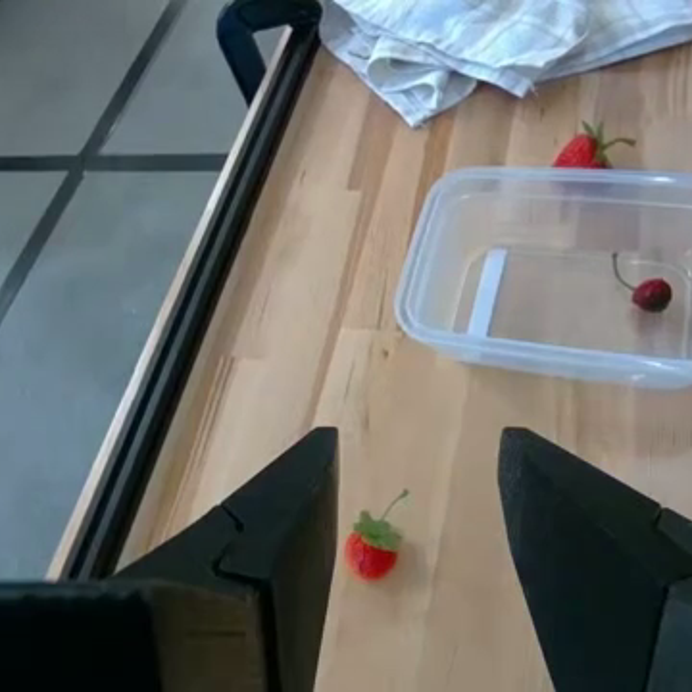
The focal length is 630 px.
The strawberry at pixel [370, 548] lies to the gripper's left.
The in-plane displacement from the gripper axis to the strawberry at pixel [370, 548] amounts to 1.3 cm left and 14.6 cm down.
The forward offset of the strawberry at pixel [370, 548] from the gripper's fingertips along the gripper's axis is 16.6 cm.
